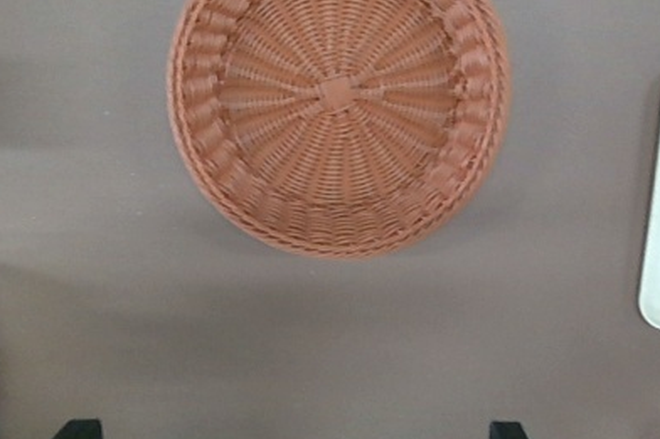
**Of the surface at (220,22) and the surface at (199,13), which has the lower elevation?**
surface at (220,22)

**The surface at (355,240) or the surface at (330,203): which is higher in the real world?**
surface at (355,240)

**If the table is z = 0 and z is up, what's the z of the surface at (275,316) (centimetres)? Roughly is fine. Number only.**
0

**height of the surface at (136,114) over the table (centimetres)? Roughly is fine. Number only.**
0

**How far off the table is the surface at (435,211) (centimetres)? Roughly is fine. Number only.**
5

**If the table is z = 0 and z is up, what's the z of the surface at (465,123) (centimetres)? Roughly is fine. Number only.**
3

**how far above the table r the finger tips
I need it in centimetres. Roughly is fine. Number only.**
48

